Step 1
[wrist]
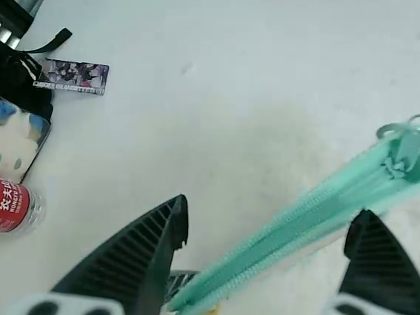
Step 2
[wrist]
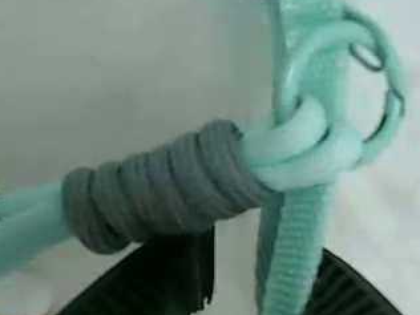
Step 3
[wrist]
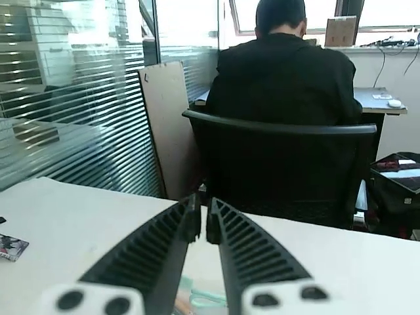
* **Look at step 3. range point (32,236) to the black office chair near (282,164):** 643 mm
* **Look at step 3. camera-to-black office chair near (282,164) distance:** 876 mm
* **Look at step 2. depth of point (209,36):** 133 mm
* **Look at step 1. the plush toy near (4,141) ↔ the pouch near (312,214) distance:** 434 mm
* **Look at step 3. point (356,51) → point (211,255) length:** 2043 mm
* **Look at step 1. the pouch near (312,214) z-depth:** 158 mm
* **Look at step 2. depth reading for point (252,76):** 135 mm
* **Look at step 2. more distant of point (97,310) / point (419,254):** point (419,254)
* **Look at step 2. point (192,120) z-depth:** 139 mm
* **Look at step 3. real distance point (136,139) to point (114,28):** 455 mm
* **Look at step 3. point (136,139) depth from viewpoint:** 1326 mm
